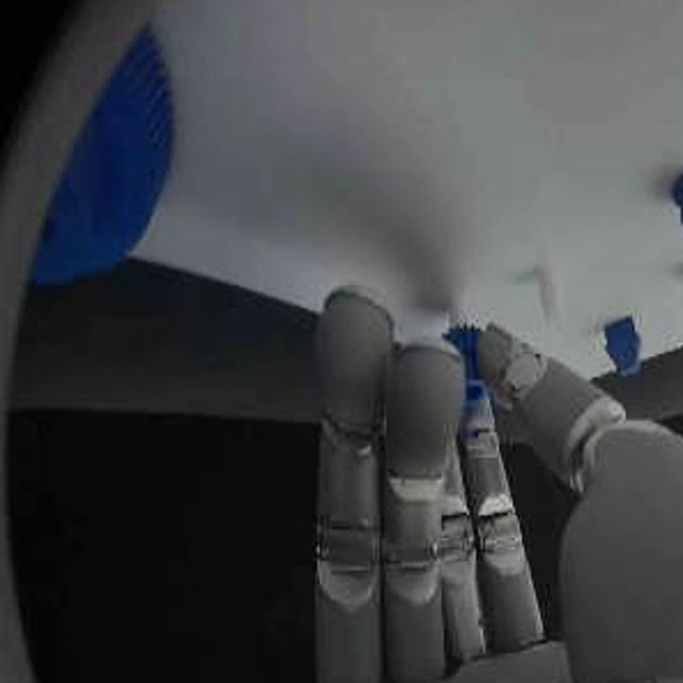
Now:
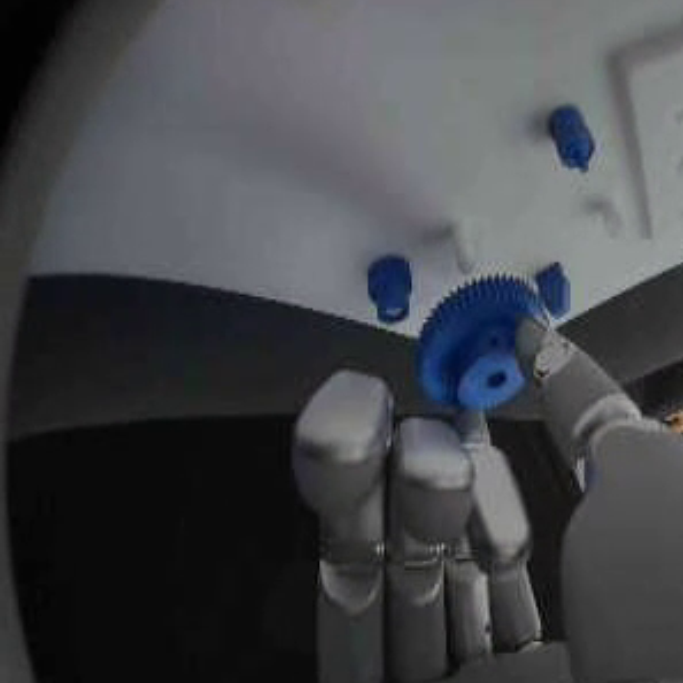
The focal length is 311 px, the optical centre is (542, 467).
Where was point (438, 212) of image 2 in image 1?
[529, 256]
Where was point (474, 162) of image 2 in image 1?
[588, 206]
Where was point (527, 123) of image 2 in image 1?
[651, 181]
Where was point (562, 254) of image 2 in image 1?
[638, 309]
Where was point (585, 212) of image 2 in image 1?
[674, 275]
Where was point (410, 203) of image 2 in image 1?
[504, 235]
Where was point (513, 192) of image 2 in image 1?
[615, 244]
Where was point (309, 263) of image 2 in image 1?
[369, 280]
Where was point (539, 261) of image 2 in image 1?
[612, 313]
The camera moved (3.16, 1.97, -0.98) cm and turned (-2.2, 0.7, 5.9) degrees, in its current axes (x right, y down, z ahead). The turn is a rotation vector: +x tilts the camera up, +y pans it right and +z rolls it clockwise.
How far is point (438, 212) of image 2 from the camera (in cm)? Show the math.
In image 1: (529, 256)
Lens distortion: too large to triangulate
Estimated depth ≈ 10.9 cm
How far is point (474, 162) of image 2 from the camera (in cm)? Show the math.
In image 1: (588, 206)
Lens distortion: too large to triangulate
Estimated depth ≈ 9.3 cm
